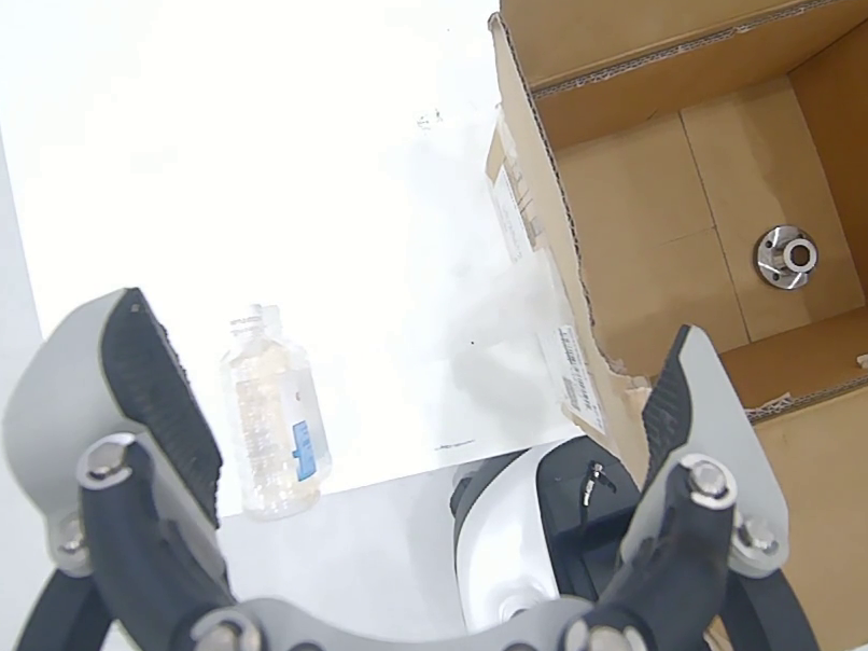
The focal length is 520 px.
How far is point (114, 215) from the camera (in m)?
0.485
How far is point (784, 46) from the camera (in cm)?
37.2
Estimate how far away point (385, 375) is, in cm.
47.8
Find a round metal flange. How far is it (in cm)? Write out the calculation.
Position in the image: (786, 255)
Edge pixels: (763, 236), (808, 281)
Size in pixels = √((808 − 763)² + (281 − 236)²) = 64 px
Actual size ≈ 5.5 cm
Distance = focal length × actual size / size in pixels = 520 × 5.5 / 64 = 44.7 cm
